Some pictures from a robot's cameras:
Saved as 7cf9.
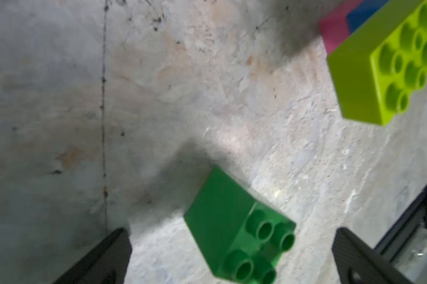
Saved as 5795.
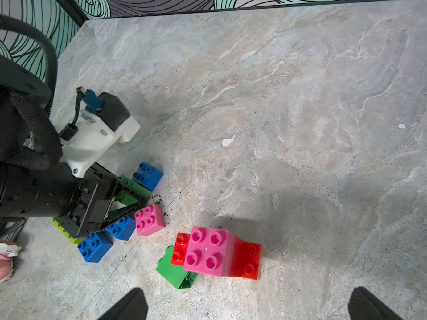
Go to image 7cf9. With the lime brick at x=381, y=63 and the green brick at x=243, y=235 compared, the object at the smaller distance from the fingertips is the green brick.
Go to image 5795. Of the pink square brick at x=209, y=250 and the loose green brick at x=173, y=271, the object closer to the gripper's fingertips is the pink square brick.
